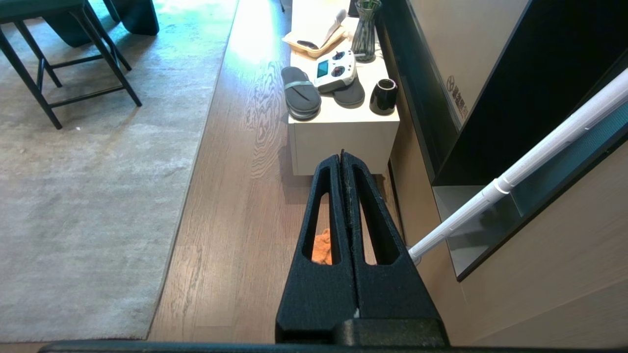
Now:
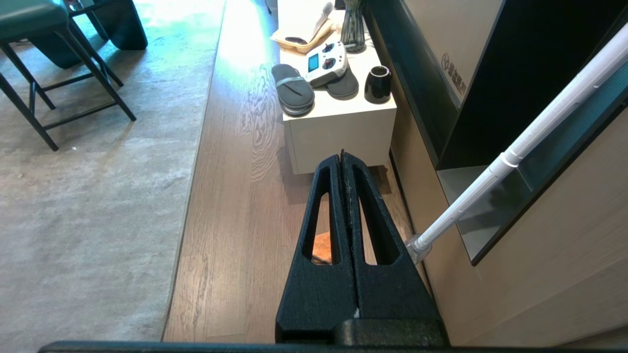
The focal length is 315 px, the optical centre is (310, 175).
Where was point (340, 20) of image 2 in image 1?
[353, 28]
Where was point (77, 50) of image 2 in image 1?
[88, 30]
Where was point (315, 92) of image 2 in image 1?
[322, 97]
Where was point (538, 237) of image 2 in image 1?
[522, 262]
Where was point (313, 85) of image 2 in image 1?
[321, 91]
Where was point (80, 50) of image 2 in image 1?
[92, 30]
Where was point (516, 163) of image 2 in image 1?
[508, 190]
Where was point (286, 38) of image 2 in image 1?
[298, 41]
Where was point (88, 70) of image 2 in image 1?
[98, 51]
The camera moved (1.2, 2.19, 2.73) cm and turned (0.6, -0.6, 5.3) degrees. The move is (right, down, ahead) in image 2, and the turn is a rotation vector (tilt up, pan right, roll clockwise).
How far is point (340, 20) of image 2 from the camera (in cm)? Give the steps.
Match in image 1: (353, 28)
Lens distortion: small
Without the rotation = (353, 28) rotated by (-0.6, 0.6, -5.3) degrees = (343, 28)
Parallax in y = 28 - 20 = 8 px, too small to triangulate
Depth ≈ 139.7 cm
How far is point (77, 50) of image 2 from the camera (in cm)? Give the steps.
Match in image 1: (88, 30)
Lens distortion: small
Without the rotation = (88, 30) rotated by (-0.6, 0.6, -5.3) degrees = (82, 56)
Parallax in y = 56 - 50 = 6 px, too small to triangulate
Depth ≈ 140.0 cm
